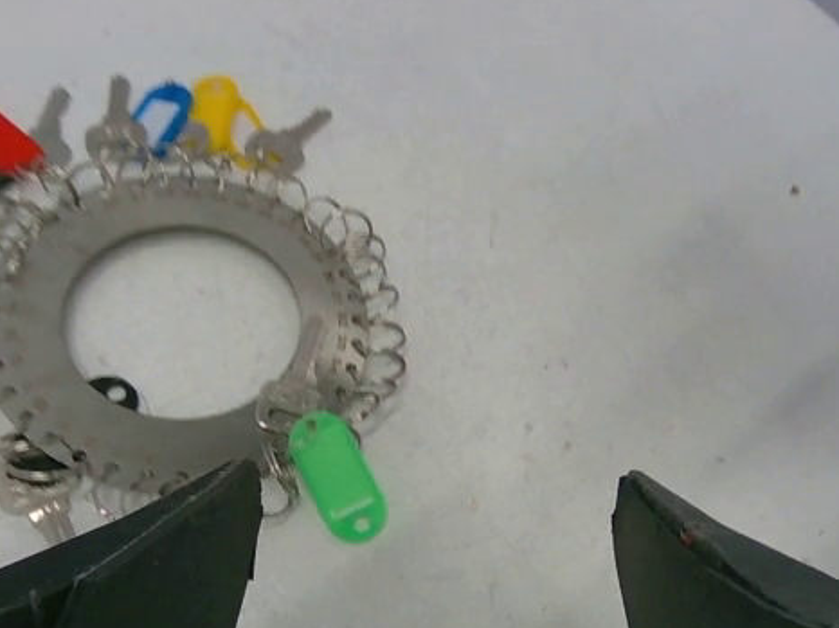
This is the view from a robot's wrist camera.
the green key lateral displacement from the fingertips = 38 millimetres left
fingers to the green key forward along the gripper's axis = 54 millimetres
